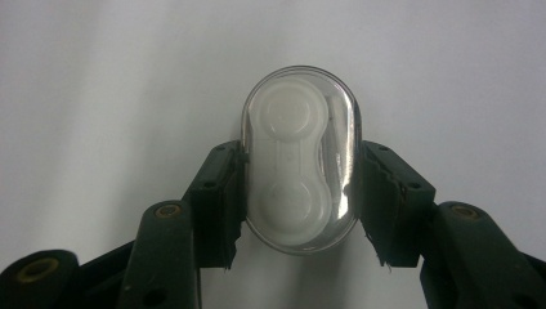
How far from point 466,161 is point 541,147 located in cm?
3.2

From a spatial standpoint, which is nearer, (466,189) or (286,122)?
(286,122)

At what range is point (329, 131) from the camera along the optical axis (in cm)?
8.3

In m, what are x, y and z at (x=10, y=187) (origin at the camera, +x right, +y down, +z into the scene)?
(-0.126, 0.016, 0.133)

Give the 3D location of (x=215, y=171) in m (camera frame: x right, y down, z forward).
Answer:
(-0.016, 0.005, 0.080)

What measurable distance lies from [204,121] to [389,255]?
0.311ft

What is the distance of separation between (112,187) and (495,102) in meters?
0.177

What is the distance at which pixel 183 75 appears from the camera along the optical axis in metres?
0.135

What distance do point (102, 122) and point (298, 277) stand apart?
11.6cm

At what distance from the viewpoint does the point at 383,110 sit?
0.126 meters

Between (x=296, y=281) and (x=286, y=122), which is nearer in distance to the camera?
(x=286, y=122)

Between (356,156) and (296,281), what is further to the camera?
(296,281)

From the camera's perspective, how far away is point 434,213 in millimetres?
69

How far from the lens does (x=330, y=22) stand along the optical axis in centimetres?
13.3

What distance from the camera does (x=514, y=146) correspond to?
12.0 centimetres

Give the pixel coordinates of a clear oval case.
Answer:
[299,157]

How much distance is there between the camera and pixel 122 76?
5.39 inches

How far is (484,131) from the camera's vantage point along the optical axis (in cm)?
12.1
